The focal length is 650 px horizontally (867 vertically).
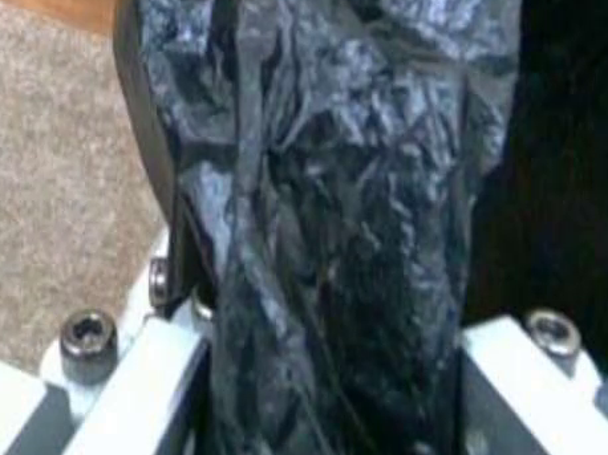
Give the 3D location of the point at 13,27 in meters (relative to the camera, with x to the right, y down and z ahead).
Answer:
(-0.262, -0.136, 0.550)

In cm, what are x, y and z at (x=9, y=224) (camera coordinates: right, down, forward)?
(-21.8, -0.1, 45.9)

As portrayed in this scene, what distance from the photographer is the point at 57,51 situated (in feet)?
1.800

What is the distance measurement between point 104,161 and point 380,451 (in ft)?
1.472

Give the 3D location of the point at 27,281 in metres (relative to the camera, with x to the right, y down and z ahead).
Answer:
(-0.195, 0.029, 0.442)

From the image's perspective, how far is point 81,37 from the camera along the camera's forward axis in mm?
564

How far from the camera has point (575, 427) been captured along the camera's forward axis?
0.281 ft

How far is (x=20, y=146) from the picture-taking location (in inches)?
19.39

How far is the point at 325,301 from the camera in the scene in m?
0.092

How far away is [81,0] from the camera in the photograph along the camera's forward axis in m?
0.550

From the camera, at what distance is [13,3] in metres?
0.561

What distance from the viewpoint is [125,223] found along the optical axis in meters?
0.484

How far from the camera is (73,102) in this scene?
0.526 meters

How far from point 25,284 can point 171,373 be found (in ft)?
1.290
